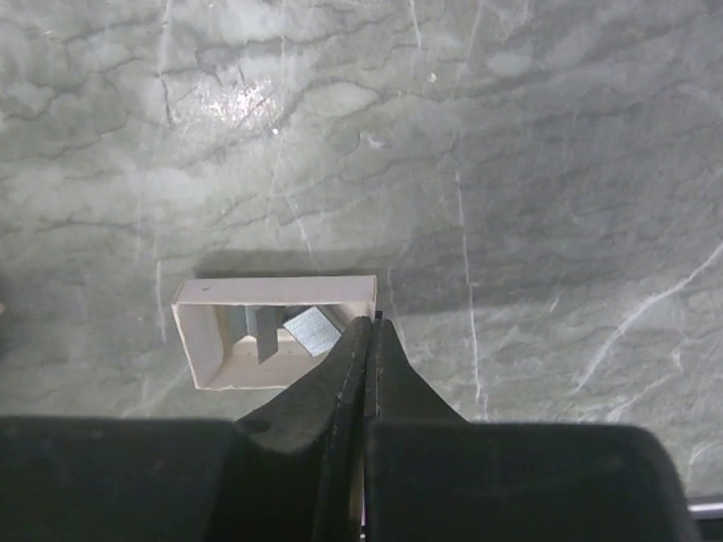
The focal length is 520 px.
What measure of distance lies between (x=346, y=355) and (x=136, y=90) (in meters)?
0.08

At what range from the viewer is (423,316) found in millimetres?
160

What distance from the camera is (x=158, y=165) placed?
13.2cm

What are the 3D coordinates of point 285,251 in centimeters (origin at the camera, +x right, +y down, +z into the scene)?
(-2.1, -0.5, 14.7)

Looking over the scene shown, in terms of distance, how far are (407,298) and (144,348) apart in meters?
0.09

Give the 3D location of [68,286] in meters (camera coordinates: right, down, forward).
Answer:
(-0.084, 0.004, 0.155)

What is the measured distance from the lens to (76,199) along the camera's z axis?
138 mm

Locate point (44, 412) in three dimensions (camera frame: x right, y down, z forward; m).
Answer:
(-0.111, 0.049, 0.188)

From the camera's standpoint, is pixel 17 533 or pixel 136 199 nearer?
pixel 17 533

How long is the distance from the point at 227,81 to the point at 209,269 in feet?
0.18

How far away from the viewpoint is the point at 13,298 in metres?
0.16

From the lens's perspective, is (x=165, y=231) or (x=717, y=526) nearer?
(x=165, y=231)

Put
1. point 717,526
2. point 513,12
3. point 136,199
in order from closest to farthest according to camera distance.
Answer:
point 513,12 < point 136,199 < point 717,526

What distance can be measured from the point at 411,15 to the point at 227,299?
0.08 m

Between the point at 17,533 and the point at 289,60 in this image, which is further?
the point at 289,60

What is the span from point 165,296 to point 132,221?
2.6 cm

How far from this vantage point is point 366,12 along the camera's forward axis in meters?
0.11

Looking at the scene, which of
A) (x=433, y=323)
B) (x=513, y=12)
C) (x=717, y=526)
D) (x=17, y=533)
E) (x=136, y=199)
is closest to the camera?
(x=17, y=533)

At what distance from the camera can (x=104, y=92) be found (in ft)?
0.40

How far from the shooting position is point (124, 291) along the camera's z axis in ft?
0.51

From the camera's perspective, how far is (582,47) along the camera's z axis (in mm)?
113

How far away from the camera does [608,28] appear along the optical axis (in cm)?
11.0

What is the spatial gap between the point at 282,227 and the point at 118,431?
110 mm
